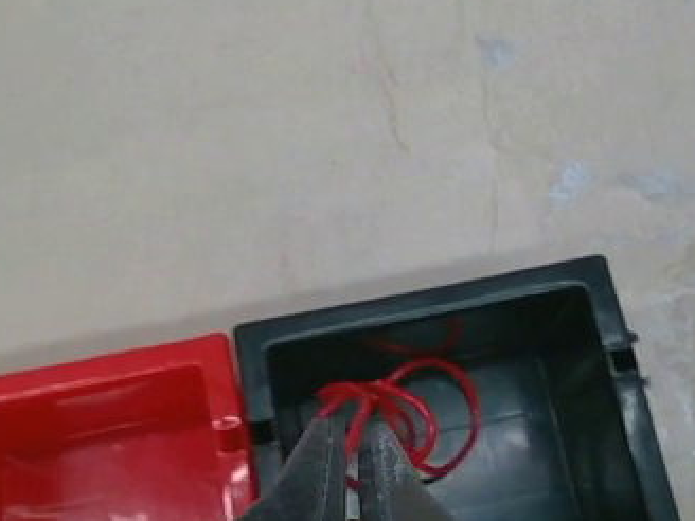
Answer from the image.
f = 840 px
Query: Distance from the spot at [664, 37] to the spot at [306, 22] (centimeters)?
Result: 16 cm
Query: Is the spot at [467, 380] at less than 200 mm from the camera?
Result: No
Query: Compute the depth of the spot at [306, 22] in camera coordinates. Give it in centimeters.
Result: 39 cm
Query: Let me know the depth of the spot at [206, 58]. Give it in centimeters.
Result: 38 cm
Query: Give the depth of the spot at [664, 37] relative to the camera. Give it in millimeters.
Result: 376 mm
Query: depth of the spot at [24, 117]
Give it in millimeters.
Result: 377 mm
